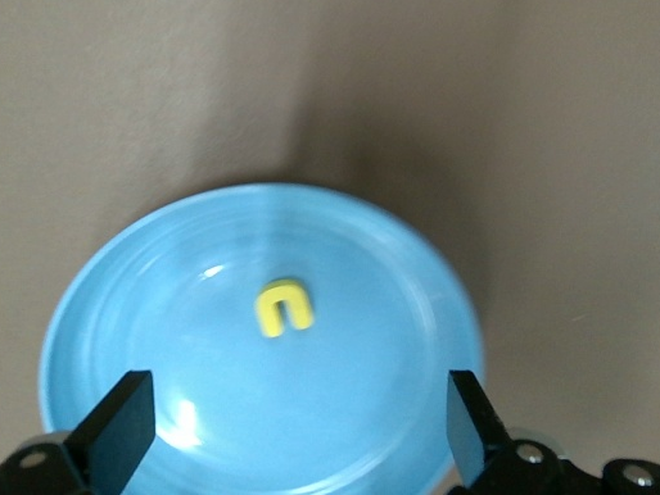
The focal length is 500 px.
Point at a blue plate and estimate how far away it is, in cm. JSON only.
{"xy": [112, 303], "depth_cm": 22.2}
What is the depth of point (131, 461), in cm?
13.3
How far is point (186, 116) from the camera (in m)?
0.22
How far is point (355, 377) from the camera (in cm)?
24.8
